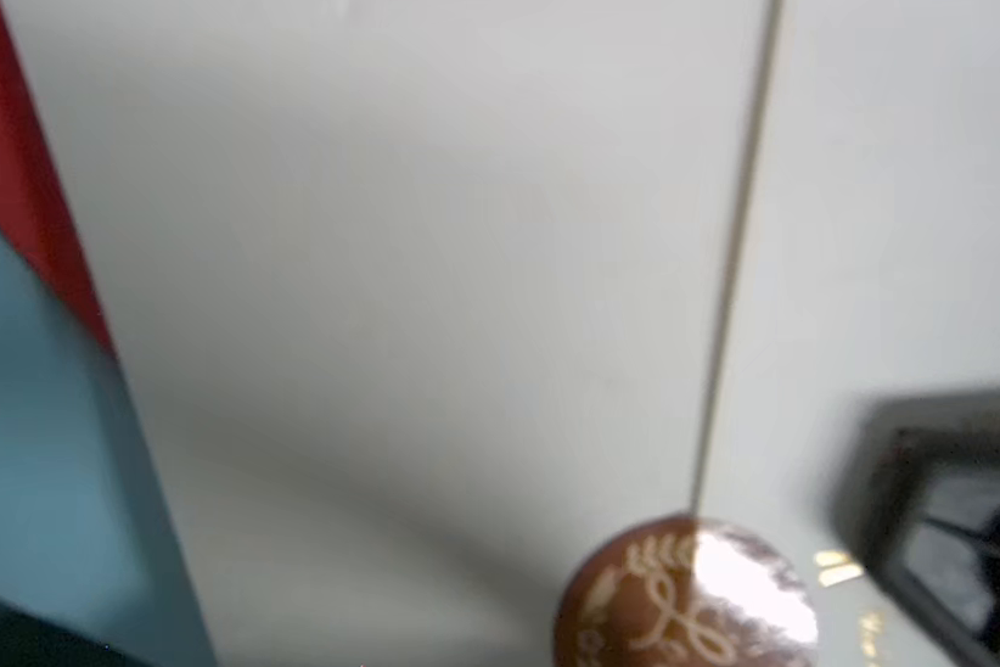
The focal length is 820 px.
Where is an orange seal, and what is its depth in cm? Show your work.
Position in the image: (683, 604)
Edge pixels: (557, 618), (815, 643)
Apparent span = sqrt((815 - 557)^2 + (643 - 618)^2) = 259 px
Real span ≈ 3.1 cm
Distance from the camera = focal length * real span / apparent span = 820 * 3.1 / 259 = 9.8 cm
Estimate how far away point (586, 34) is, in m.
0.082
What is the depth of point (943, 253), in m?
0.088
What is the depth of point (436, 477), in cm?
9.2
